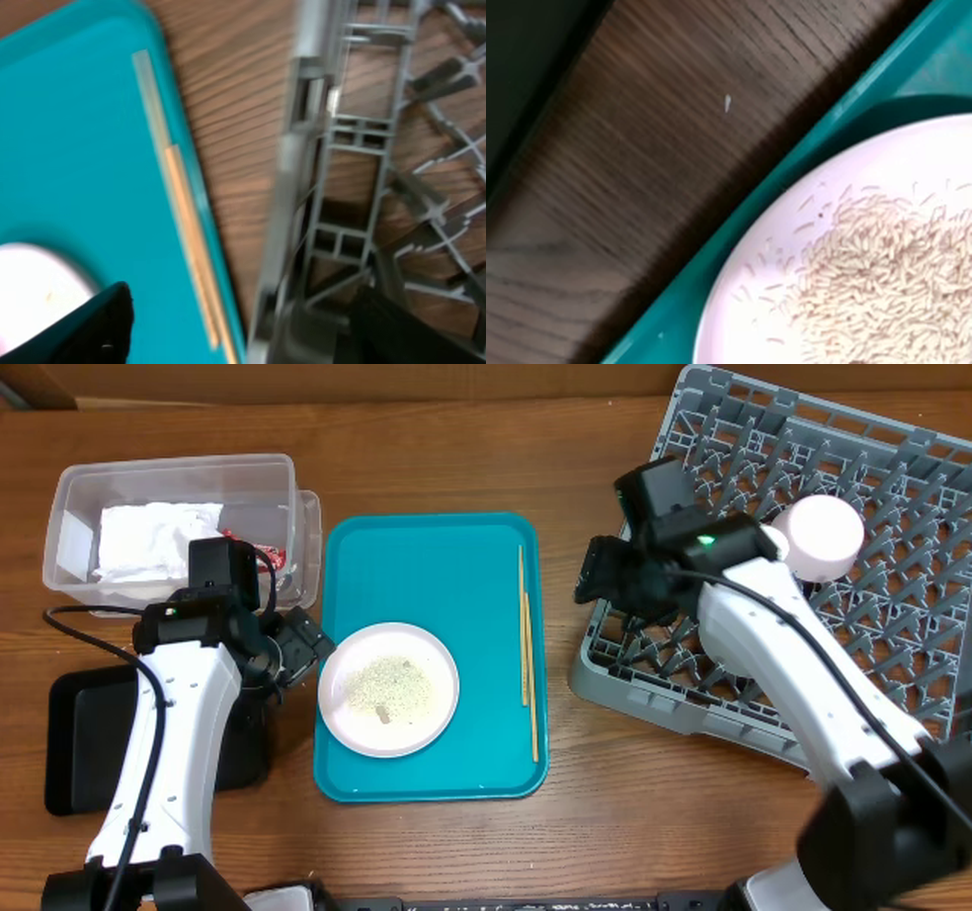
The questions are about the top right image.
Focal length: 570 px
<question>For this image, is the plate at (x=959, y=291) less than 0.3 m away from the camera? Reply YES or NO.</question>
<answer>YES</answer>
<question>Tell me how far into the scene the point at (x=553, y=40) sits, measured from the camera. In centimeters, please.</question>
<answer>18</answer>
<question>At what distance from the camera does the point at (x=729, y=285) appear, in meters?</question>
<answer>0.19</answer>
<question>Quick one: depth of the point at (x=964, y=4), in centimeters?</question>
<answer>18</answer>
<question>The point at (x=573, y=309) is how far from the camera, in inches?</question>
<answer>8</answer>
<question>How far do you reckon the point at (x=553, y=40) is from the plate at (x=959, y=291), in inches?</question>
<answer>7</answer>
